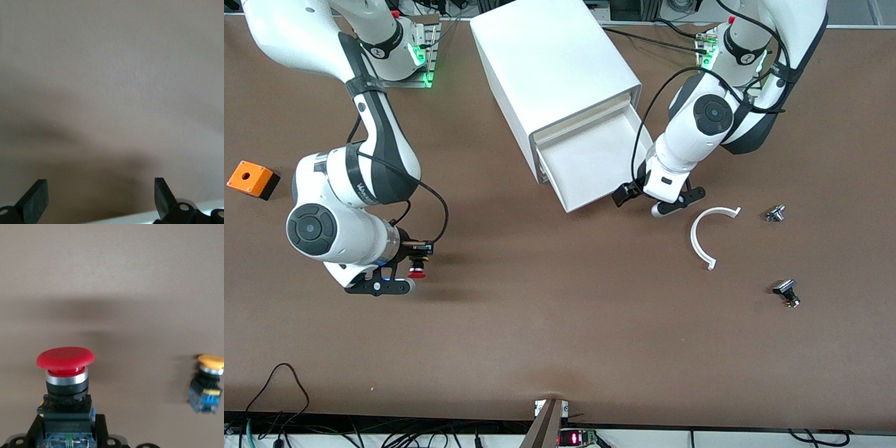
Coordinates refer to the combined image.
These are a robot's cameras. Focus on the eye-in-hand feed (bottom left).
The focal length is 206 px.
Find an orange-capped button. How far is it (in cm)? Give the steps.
Position in the image: (209, 383)
Endpoints: (201, 412), (214, 355)
Size in pixels = √((214 − 201)² + (412 − 355)²) = 58 px
True size ≈ 8.4 cm
Depth = focal length × true size / size in pixels = 206 × 8.4 / 58 = 29.8 cm
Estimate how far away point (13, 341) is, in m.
0.306
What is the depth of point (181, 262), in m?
0.266
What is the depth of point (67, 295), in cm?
28.4
